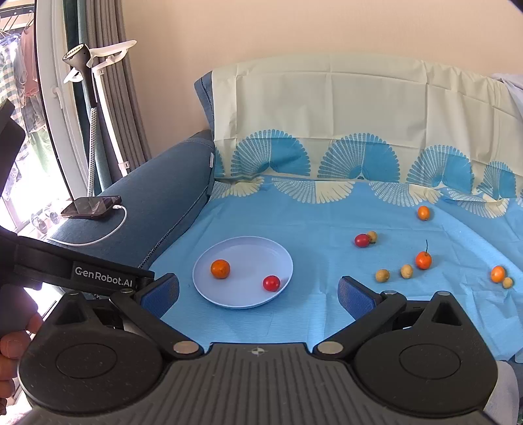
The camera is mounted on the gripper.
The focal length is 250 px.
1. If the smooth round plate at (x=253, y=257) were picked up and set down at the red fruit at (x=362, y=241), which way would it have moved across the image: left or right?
Right.
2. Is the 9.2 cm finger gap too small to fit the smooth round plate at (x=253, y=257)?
Yes.
